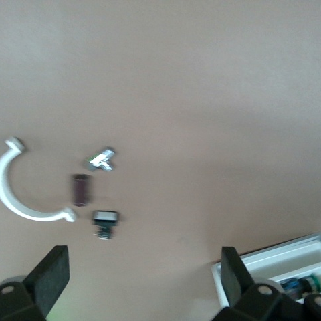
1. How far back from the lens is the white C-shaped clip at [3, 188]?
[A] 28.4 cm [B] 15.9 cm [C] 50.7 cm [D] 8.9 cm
C
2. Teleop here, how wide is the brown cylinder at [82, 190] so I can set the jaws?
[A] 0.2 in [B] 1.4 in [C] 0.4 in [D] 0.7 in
B
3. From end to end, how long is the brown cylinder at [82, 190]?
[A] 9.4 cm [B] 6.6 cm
B
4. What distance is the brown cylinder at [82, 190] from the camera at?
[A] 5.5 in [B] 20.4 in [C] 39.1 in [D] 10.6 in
B
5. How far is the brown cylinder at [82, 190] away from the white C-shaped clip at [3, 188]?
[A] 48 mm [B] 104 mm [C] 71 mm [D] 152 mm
D
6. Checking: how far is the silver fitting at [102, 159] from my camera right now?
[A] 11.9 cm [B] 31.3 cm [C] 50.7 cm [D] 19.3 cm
C
